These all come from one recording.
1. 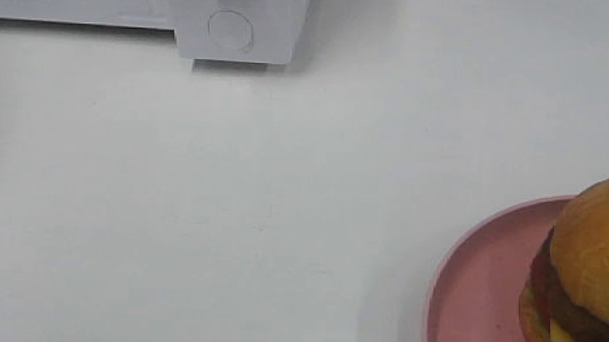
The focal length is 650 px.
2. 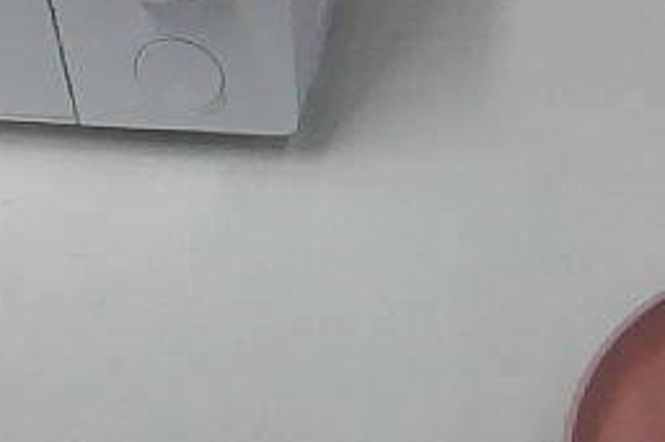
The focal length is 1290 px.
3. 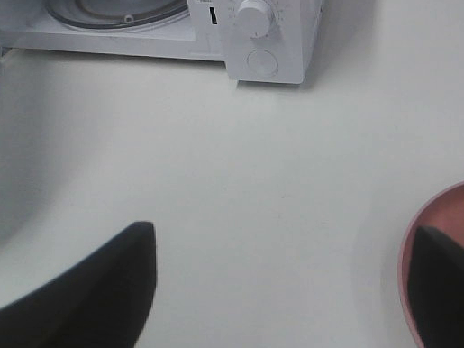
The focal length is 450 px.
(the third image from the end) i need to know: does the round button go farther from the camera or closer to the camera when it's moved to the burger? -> closer
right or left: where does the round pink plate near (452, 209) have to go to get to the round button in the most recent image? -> left
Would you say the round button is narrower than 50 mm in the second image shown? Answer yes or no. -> yes
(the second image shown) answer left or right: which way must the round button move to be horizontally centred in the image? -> right
